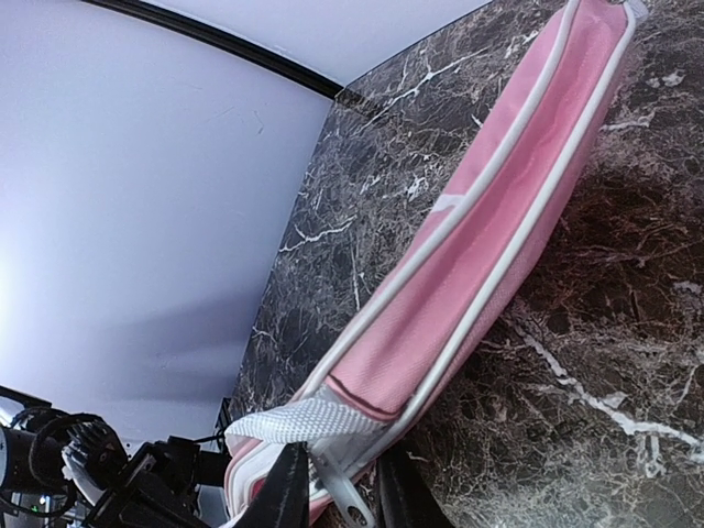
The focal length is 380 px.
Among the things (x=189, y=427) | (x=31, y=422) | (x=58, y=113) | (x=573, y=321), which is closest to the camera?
(x=573, y=321)

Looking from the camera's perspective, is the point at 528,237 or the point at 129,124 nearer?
the point at 528,237

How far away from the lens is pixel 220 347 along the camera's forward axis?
0.741 metres

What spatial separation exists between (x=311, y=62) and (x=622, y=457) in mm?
787

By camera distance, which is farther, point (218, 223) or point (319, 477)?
point (218, 223)

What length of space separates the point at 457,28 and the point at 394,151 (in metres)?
0.182

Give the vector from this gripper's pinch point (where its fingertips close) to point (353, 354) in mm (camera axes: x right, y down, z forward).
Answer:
(3, -29, 2)

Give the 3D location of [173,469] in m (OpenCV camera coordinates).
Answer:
(-0.147, 0.178, 0.273)

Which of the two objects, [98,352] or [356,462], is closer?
[356,462]

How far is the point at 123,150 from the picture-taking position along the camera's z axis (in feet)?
2.047

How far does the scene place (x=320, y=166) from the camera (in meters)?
0.667

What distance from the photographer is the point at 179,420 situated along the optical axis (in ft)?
2.354

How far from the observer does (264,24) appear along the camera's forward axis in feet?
1.954

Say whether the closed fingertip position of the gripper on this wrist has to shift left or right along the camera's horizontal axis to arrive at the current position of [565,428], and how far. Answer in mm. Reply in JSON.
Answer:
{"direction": "right", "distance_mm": 122}

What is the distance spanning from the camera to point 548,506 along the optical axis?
0.512 ft

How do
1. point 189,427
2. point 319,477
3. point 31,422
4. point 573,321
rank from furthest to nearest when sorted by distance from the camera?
point 189,427, point 31,422, point 573,321, point 319,477

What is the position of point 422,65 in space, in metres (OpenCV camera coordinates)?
(0.107, -0.262, 0.442)

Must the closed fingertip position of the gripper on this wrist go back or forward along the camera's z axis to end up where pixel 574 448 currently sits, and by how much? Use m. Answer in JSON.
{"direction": "forward", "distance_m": 0.065}

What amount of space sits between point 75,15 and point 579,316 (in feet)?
3.113

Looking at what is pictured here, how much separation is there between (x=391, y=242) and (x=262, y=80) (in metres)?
0.544

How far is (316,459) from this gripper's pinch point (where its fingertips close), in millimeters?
11

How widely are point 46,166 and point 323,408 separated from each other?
76.9 centimetres

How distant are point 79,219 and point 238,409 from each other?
47.9cm

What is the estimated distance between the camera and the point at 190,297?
0.709 m

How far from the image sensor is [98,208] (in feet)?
2.019

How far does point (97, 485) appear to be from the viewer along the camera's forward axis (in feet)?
0.608

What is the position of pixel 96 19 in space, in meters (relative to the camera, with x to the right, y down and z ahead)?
(-0.511, -0.510, 0.553)
